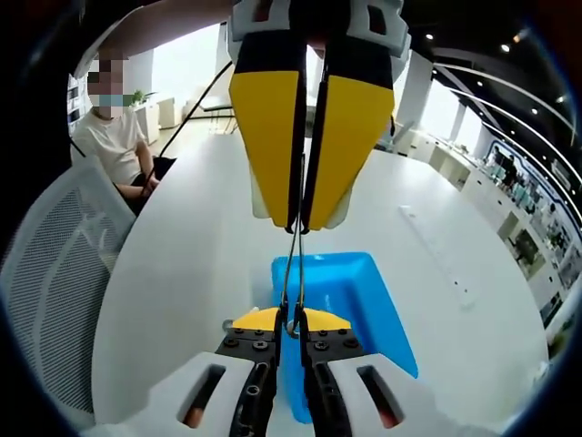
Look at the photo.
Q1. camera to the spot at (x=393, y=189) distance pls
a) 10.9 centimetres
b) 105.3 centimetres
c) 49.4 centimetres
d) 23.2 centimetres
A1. c

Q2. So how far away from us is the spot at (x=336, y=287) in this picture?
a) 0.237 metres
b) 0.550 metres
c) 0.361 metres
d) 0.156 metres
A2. a

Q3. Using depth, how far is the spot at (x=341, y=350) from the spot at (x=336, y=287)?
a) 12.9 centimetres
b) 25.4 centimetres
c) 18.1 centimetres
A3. c

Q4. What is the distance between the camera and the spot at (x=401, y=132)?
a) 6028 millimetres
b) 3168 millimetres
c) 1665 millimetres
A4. c

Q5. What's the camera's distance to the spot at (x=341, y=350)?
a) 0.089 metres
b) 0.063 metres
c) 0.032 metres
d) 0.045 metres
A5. b

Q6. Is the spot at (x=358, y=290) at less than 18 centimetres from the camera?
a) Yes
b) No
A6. b

